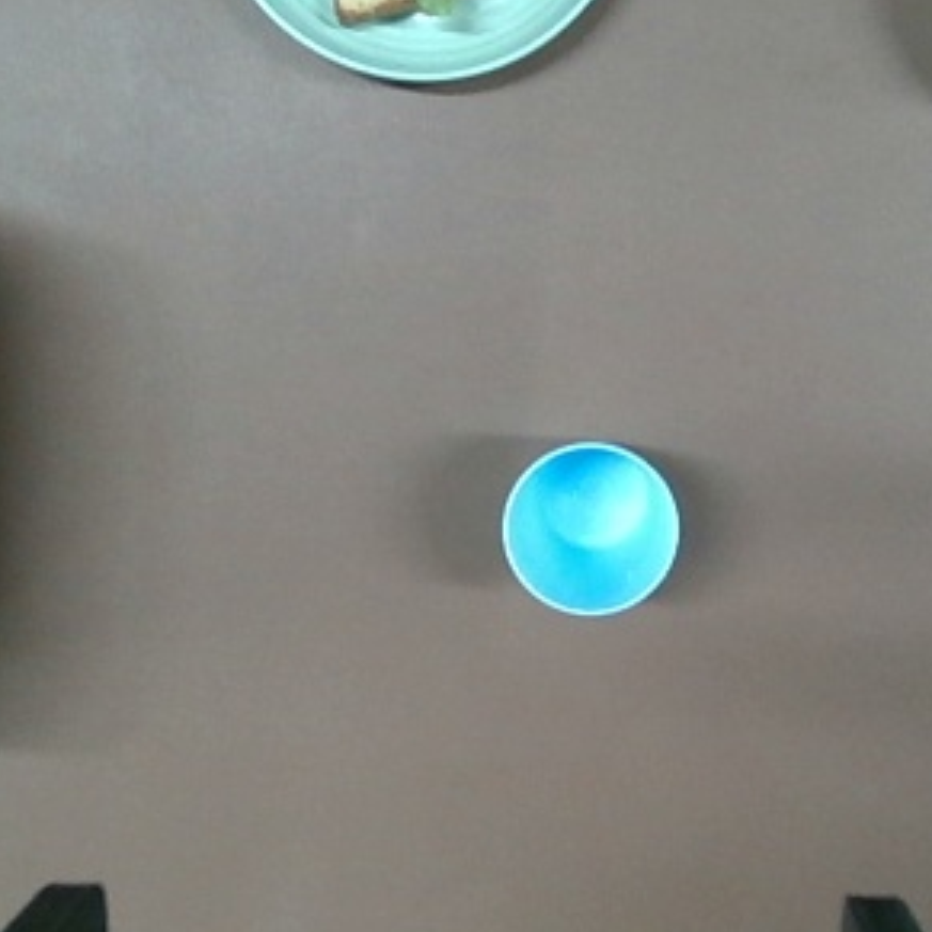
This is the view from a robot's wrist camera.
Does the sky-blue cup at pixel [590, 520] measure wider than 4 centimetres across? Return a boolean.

True

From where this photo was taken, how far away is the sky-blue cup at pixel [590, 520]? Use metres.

~0.622 metres

